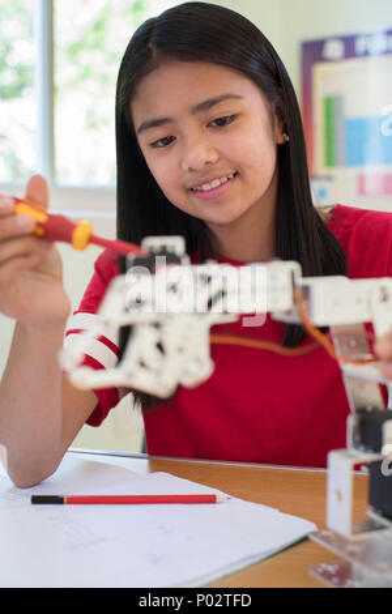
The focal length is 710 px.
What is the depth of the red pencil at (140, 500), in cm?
78.3
